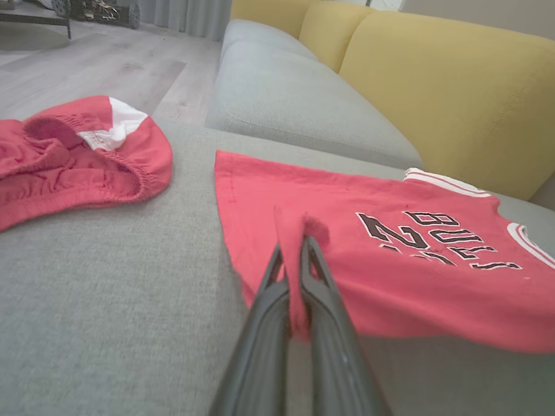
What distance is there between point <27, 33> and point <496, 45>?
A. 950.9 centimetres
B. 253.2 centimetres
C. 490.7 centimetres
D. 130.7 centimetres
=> B
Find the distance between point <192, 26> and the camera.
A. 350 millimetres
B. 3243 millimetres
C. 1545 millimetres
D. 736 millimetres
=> B
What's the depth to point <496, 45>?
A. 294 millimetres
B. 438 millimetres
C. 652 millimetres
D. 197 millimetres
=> C
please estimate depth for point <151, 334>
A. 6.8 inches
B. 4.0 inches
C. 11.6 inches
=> A
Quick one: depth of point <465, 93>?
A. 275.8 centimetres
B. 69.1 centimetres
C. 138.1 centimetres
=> B
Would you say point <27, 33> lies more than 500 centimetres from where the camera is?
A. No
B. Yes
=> A
